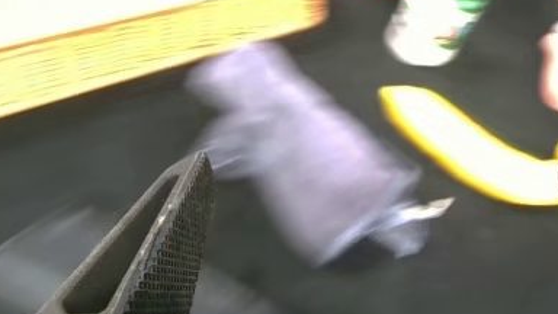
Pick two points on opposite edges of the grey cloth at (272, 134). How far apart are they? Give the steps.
Physical size ≈ 19.6 cm
Edges: (197, 68), (406, 253)
Size in pixels = sqrt((406 - 197)^2 + (253 - 68)^2) = 279 px
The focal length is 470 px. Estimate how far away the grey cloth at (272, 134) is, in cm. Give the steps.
Depth = focal length * physical size / size in pixels = 470 * 19.6 / 279 = 33.0 cm
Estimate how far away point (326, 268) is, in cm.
32.3
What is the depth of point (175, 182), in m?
0.10
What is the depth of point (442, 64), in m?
0.46
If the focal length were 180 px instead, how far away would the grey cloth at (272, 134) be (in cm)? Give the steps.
Depth = focal length * physical size / size in pixels = 180 * 19.6 / 279 = 12.6 cm
